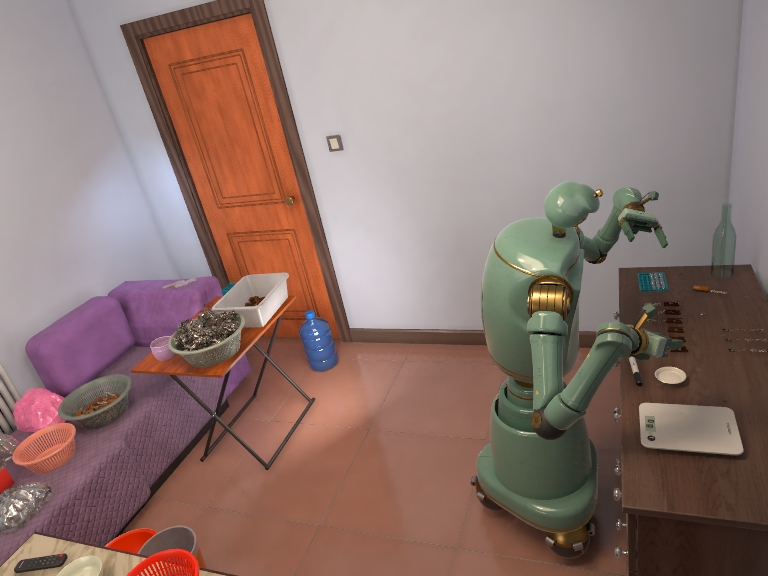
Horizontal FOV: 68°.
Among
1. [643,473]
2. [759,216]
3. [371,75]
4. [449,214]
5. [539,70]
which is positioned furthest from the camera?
[449,214]

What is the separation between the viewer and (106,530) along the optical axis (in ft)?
8.065

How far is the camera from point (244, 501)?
8.656 ft

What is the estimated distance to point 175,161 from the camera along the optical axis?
348.4cm

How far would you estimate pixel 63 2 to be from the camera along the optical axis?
3.182 metres

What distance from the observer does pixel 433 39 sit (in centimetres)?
266.4

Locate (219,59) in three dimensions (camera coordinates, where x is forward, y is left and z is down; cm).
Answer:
(309.1, 89.7, -124.5)

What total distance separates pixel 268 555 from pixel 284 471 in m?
0.473

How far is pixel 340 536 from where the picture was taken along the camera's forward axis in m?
2.353

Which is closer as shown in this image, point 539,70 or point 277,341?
point 539,70

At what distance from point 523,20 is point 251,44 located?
1406 millimetres

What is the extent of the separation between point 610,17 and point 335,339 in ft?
7.912

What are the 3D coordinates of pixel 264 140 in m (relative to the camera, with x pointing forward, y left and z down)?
(3.241, 0.683, -0.843)

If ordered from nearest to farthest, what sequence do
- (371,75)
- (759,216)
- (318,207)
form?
1. (759,216)
2. (371,75)
3. (318,207)

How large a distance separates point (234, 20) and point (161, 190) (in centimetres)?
122.6

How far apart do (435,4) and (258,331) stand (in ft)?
5.665

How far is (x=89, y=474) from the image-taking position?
7.852 feet

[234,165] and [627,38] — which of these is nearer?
[627,38]

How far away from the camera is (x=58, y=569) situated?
6.117ft

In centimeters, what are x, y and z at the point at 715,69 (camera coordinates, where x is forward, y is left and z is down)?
(235.3, -137.5, -90.7)

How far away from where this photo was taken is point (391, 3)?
2649 millimetres

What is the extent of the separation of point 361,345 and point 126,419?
58.07 inches

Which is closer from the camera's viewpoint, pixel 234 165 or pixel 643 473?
pixel 643 473
